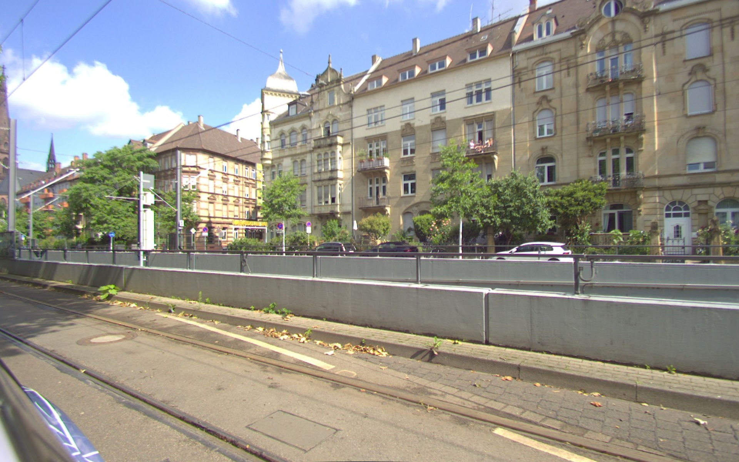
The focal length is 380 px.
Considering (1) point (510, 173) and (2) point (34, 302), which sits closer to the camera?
(2) point (34, 302)

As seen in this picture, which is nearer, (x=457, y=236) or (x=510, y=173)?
(x=457, y=236)

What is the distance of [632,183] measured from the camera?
25.8 metres

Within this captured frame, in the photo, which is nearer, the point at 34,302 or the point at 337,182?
the point at 34,302

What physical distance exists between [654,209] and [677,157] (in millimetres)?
3467

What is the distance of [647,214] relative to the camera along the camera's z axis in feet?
83.1

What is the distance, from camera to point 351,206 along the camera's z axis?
39.8 meters

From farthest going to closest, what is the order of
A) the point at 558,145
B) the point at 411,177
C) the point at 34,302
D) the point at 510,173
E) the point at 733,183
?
the point at 411,177 → the point at 510,173 → the point at 558,145 → the point at 733,183 → the point at 34,302

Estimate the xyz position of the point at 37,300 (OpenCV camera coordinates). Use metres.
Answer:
(-9.20, 1.96, 10.85)

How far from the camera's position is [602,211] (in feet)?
88.8

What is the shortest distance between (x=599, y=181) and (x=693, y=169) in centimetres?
514

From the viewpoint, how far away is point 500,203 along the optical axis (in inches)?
975

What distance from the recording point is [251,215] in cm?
7113

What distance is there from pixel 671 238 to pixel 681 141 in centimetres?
609

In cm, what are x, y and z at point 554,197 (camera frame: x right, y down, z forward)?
(1341, -219, 2703)

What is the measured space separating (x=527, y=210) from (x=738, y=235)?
12.4 meters

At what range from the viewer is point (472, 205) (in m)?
22.0

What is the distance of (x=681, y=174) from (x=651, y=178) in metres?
1.57

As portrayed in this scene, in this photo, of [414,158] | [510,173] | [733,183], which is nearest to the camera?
[733,183]

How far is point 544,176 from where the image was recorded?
1351 inches

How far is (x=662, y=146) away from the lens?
2512cm

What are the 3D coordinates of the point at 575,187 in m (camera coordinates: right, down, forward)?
(14.90, -2.90, 26.95)

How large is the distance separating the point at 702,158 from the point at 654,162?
8.03 ft
